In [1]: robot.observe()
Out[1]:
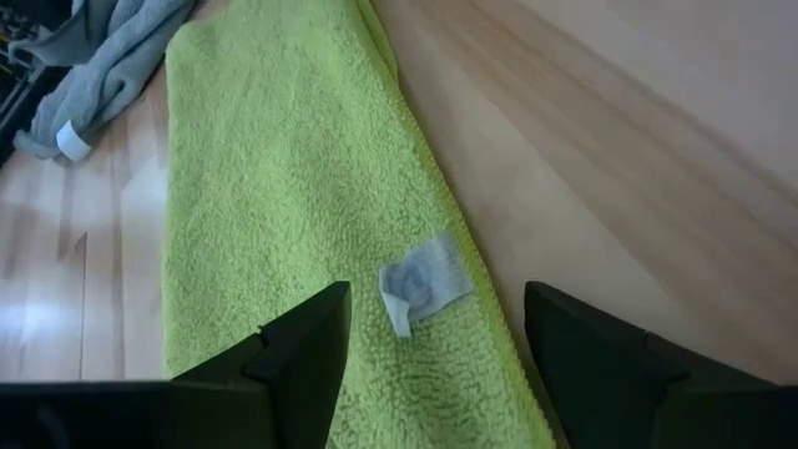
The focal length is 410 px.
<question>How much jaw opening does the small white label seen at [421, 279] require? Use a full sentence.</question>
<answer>Edge to edge, the small white label seen at [421, 279] spans 1.1 in.</answer>
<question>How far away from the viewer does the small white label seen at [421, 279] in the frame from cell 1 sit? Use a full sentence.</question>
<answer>The image puts the small white label seen at [421, 279] in the frame from cell 1 at a depth of 4.8 in.</answer>
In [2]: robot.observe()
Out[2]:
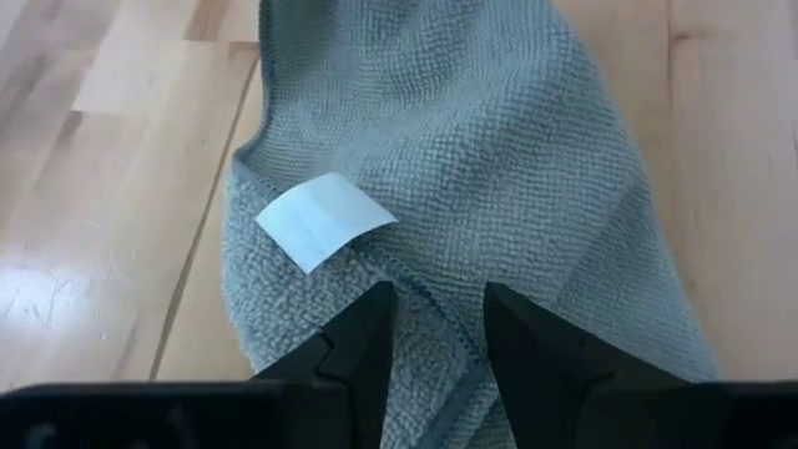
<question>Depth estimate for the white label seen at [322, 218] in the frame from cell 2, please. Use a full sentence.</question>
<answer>The distance from the camera to the white label seen at [322, 218] in the frame from cell 2 is 4.6 in.</answer>
